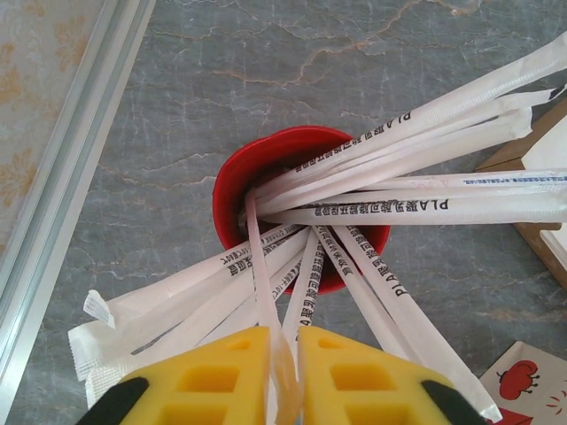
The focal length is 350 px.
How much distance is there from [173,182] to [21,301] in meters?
0.17

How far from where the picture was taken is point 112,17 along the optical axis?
342 millimetres

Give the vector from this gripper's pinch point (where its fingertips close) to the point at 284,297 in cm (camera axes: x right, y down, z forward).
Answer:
(0.4, 3.8, 20.4)

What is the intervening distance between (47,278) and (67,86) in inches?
7.60

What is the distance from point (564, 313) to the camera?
0.30 m

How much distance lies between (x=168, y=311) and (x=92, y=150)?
9.51 inches

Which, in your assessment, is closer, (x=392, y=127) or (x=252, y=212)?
(x=392, y=127)

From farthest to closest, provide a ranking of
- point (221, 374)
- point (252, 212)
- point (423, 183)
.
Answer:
point (252, 212)
point (423, 183)
point (221, 374)

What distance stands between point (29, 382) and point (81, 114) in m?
0.24

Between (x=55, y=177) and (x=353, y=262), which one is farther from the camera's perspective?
(x=55, y=177)

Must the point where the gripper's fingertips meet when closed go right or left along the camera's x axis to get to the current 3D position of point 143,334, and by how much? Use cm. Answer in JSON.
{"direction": "left", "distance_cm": 4.7}

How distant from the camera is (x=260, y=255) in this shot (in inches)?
6.42

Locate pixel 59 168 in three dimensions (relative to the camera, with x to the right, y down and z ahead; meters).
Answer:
(-0.206, -0.042, 0.324)

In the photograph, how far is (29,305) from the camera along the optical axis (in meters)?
0.30

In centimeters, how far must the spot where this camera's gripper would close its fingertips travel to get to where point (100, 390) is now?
5.5

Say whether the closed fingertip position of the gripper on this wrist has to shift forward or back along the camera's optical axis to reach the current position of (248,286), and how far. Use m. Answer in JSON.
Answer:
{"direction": "forward", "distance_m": 0.071}

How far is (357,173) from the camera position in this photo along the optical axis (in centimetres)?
19.0

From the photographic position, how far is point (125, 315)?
4.43 inches

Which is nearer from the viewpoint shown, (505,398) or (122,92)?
(505,398)

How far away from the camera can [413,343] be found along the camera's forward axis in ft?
0.44

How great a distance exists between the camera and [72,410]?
11.45 inches

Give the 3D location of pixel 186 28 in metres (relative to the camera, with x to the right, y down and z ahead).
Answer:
(-0.084, -0.168, 0.315)

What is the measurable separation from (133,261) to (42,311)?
3.57 inches

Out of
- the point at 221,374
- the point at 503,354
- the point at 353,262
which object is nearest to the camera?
the point at 221,374

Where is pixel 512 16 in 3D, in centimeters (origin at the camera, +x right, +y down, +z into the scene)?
(21.8, -18.4, 32.3)

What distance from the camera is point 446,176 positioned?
5.91 inches

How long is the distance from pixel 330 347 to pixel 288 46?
0.30 m
